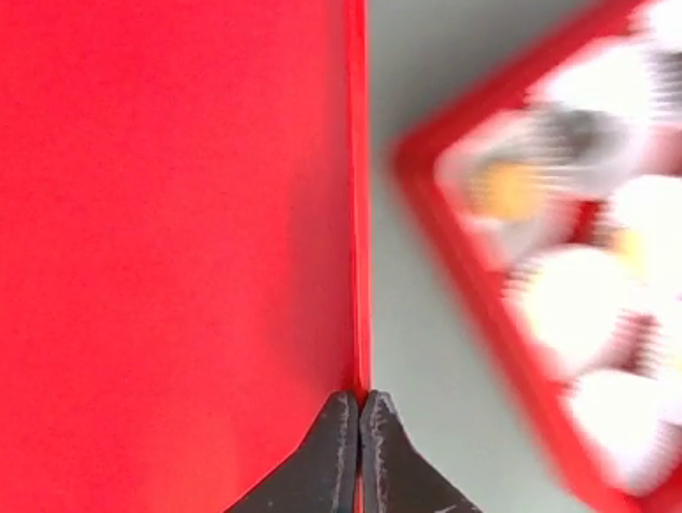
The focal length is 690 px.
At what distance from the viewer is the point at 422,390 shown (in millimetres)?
369

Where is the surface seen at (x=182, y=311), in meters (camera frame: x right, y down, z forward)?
(-0.035, 0.012, 0.155)

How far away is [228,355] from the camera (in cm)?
15.5

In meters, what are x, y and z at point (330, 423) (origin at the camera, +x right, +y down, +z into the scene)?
(-0.002, 0.029, 0.117)

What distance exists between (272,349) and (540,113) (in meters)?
0.242

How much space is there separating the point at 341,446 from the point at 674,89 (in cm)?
34.2

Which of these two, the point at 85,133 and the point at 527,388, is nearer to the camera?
the point at 85,133

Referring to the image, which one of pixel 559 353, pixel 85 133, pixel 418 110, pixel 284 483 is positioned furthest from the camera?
pixel 559 353

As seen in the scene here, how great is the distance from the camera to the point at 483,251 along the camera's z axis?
299 mm

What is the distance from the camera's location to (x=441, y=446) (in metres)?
0.379

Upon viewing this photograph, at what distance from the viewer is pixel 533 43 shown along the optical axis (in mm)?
361

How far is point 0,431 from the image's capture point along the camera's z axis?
16.5cm

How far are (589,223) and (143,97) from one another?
27.6cm

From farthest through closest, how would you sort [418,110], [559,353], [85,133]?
1. [559,353]
2. [418,110]
3. [85,133]

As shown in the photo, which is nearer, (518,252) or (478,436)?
(518,252)

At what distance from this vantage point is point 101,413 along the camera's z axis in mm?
161

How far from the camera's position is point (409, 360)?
364mm

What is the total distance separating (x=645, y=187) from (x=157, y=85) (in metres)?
0.295

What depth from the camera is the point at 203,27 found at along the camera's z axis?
15.0 centimetres

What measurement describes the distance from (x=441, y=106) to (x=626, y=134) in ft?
0.328

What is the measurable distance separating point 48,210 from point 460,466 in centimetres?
29.4

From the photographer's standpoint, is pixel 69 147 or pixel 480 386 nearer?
pixel 69 147

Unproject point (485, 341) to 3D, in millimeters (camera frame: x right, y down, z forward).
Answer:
(77, 46, 365)
